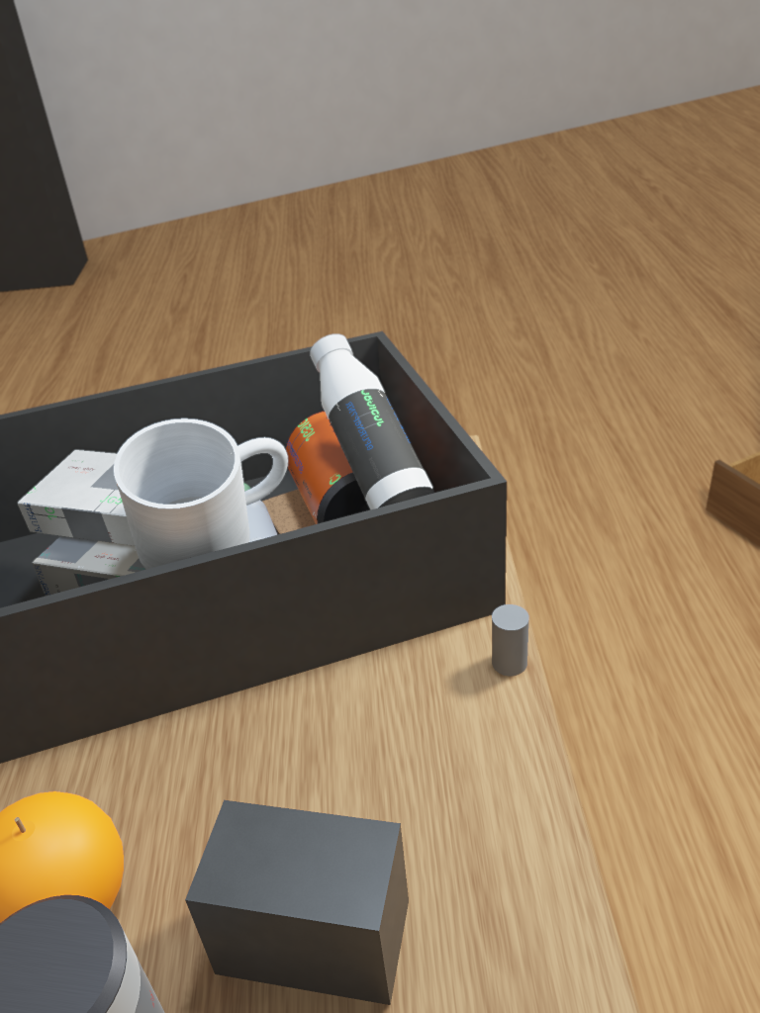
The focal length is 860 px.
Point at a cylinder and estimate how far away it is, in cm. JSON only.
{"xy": [510, 639], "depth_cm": 57.9}
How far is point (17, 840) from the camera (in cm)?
44.1
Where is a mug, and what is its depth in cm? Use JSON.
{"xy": [189, 476], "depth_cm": 60.8}
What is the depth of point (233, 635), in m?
0.578
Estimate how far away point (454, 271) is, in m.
2.786
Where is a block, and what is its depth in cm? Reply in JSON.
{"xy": [303, 900], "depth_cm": 40.4}
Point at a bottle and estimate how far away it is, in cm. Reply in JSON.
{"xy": [367, 426], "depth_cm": 60.4}
